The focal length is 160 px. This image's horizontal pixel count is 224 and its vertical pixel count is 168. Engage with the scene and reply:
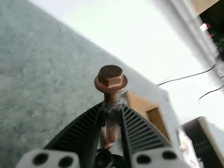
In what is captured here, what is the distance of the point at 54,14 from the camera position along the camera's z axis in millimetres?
403

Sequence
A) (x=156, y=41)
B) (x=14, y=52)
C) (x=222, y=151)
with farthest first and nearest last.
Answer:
(x=222, y=151)
(x=156, y=41)
(x=14, y=52)

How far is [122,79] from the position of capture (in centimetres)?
11.0

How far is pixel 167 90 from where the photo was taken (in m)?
0.794

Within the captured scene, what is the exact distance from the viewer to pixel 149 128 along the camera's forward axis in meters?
0.099

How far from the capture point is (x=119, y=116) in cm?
12.1

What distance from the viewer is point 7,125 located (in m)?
0.193

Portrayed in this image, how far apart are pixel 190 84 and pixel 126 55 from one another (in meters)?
0.427

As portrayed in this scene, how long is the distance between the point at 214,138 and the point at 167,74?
0.593 metres

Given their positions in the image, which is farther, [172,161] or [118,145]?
[118,145]

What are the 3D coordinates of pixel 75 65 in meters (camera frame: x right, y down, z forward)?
(-0.084, -0.042, 0.360)

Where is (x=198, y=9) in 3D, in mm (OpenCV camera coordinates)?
(265, -228, 486)

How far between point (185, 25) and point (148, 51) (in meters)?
0.141

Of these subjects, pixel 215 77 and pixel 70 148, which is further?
pixel 215 77

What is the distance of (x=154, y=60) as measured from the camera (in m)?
0.611

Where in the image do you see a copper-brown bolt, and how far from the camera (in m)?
[110, 80], 0.104 m

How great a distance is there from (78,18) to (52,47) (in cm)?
13.5

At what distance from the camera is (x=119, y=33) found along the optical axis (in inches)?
19.10
